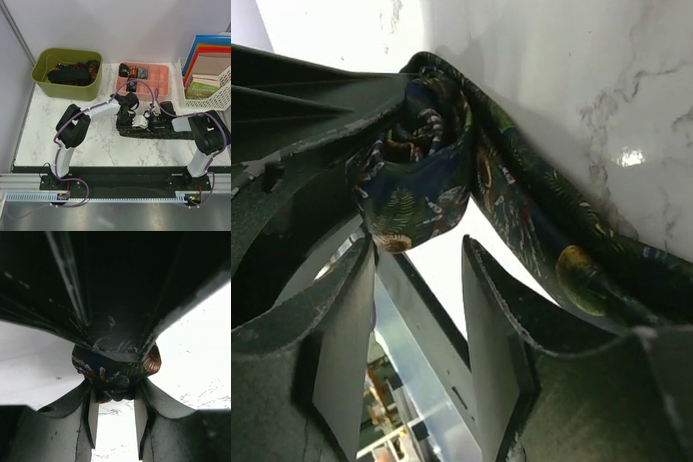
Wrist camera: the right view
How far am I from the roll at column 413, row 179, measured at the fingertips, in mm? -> I estimate 23 mm.
